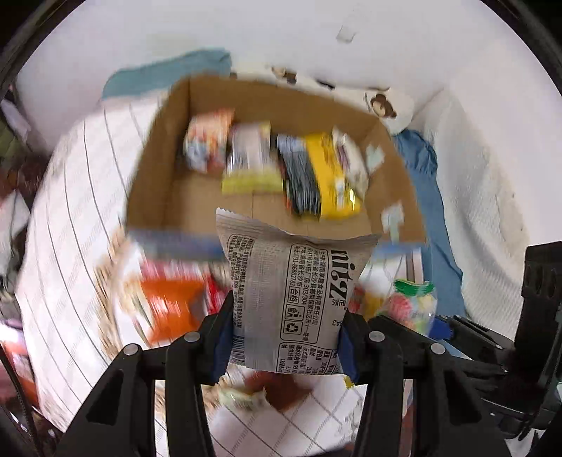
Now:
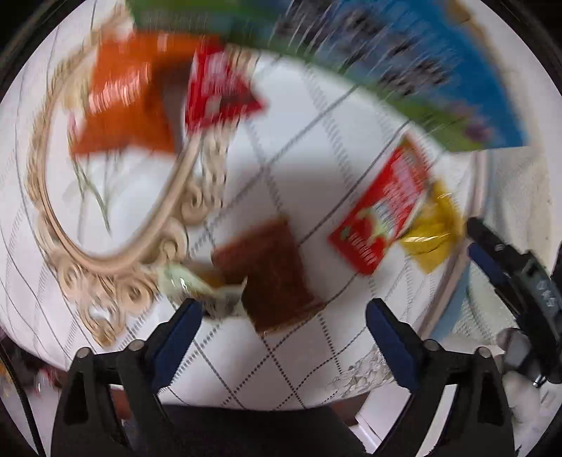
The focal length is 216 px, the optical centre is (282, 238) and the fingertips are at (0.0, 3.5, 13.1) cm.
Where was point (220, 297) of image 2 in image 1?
[254, 399]
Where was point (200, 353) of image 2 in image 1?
[249, 430]
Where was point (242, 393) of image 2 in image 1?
[279, 448]
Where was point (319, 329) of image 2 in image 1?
[314, 401]
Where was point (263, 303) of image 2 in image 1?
[277, 397]
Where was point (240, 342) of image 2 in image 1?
[270, 420]
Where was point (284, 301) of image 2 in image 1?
[288, 393]
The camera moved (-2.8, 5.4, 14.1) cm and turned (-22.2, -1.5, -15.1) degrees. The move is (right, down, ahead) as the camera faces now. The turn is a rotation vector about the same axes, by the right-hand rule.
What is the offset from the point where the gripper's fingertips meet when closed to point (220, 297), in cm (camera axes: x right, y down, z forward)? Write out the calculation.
In image 1: (254, 399)
Lens distortion: too large to triangulate
Estimated depth ≈ 13.2 cm
Right of the camera ≈ -4.0 cm
Down from the camera ≈ 3.8 cm
From the fingertips = (right, down, depth) − fingertips = (-4.0, 3.8, 13.2) − (0.0, 3.5, 13.1) = (-4.0, 0.3, 0.1) cm
Would the fingertips close on that exact spot? maybe
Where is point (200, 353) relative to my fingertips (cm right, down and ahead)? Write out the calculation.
In image 1: (249, 430)
Lens distortion: too large to triangulate
Estimated depth ≈ 15.1 cm
Right of the camera ≈ -6.8 cm
Down from the camera ≈ 9.5 cm
From the fingertips = (right, down, depth) − fingertips = (-6.8, 9.5, 15.1) − (0.0, 3.5, 13.1) = (-6.8, 6.0, 2.0) cm
Would the fingertips close on that exact spot? no
